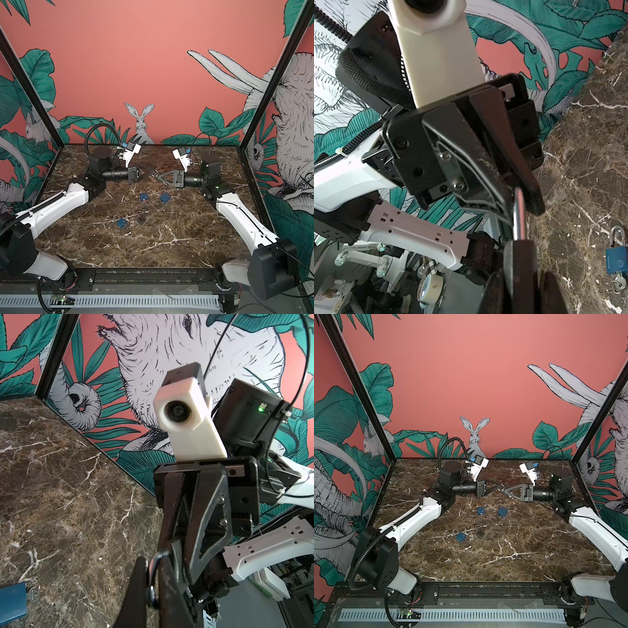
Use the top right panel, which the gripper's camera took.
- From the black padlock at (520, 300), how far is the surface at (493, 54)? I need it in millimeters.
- 685 mm.
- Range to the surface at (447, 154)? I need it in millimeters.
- 151 mm.
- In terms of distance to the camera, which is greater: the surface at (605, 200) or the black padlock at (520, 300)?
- The surface at (605, 200).
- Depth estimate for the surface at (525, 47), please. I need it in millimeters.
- 676 mm.
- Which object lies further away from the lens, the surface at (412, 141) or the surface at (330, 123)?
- The surface at (330, 123).
